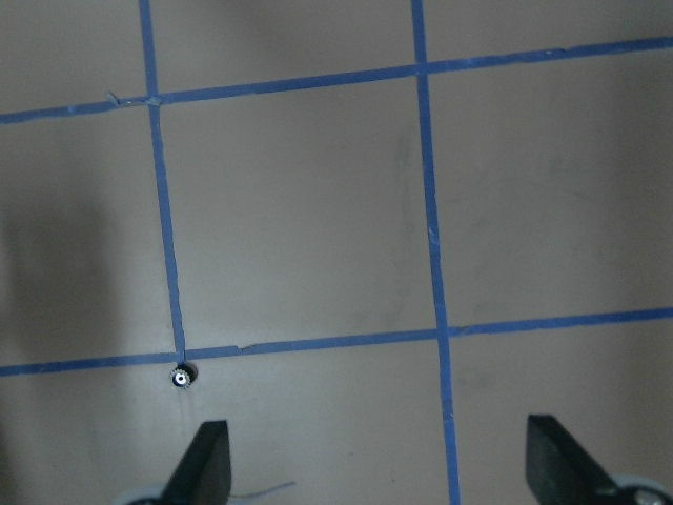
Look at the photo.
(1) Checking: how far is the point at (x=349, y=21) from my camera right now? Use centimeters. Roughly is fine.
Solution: 43cm
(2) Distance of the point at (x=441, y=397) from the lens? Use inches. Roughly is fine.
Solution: 18in
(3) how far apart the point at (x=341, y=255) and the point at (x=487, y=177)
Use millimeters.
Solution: 149mm
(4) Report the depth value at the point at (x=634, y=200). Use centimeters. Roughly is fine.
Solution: 43cm
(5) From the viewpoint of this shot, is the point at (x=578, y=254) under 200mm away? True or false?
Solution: false
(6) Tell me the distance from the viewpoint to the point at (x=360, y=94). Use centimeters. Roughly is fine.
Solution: 44cm
